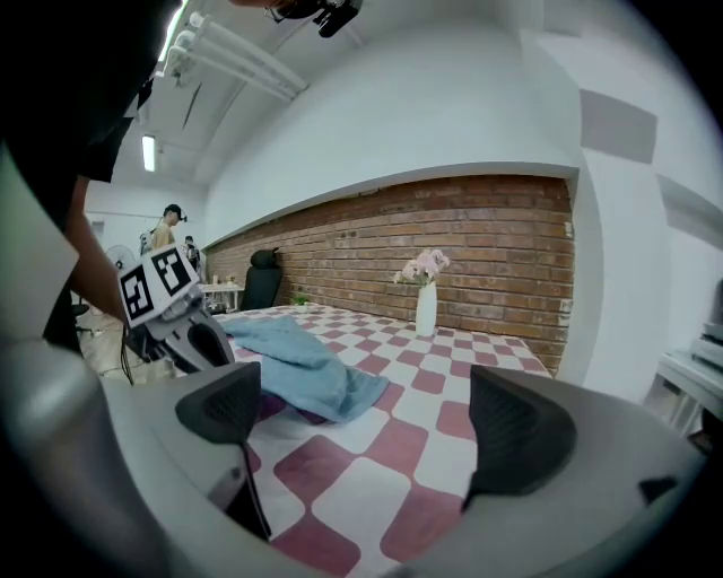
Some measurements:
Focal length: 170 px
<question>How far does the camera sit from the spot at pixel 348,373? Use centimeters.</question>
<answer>32.0</answer>
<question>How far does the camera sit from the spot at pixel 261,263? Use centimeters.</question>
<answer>127.8</answer>
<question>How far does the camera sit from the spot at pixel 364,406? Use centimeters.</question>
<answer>25.1</answer>
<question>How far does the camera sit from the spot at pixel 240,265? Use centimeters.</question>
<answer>189.0</answer>
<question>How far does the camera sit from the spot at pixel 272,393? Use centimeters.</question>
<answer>24.4</answer>
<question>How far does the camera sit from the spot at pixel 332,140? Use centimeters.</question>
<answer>85.9</answer>
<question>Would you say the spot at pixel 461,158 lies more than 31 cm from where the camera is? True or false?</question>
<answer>True.</answer>
